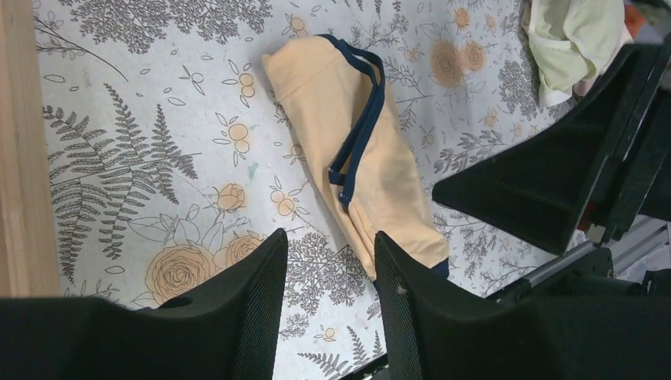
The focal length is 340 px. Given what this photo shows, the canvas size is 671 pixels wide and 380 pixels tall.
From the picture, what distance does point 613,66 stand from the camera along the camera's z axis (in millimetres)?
146

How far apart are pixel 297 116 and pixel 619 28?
0.409 metres

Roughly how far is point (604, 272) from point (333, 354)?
0.400 m

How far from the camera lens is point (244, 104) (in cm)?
23.0

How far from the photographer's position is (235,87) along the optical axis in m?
0.227

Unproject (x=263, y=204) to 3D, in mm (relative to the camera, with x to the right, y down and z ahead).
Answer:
(-51, 7, 235)

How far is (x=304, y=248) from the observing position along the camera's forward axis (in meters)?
0.249

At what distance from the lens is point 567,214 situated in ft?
0.552

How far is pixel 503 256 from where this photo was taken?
0.359m

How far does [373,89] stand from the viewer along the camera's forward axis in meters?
0.254

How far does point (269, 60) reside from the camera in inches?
8.77

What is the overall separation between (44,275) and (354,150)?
18.2 centimetres

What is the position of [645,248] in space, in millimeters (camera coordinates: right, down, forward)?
(478, 84, 522)

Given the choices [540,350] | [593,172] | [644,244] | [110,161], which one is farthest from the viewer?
[644,244]

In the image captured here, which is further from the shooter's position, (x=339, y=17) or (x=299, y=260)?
(x=339, y=17)

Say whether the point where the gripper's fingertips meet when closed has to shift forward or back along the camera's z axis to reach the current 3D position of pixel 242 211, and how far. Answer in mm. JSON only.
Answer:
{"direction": "forward", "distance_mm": 79}

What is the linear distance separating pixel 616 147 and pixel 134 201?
0.819ft

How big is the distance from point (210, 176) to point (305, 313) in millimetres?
118

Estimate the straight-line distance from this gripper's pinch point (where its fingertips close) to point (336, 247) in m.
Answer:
0.115

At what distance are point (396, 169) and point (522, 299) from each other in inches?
8.91

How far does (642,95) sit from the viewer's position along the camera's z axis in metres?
0.142

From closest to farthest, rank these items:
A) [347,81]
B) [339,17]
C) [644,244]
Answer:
[347,81]
[339,17]
[644,244]

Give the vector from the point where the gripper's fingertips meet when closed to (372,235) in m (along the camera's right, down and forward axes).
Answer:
(0.027, 0.011, 0.096)

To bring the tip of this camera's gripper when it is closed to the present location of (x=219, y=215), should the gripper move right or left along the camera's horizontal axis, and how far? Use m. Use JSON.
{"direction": "left", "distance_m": 0.074}

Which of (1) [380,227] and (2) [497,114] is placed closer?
(1) [380,227]

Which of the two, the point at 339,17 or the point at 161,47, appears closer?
the point at 161,47

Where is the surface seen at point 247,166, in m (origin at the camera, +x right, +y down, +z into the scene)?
(-0.061, -0.018, 0.230)
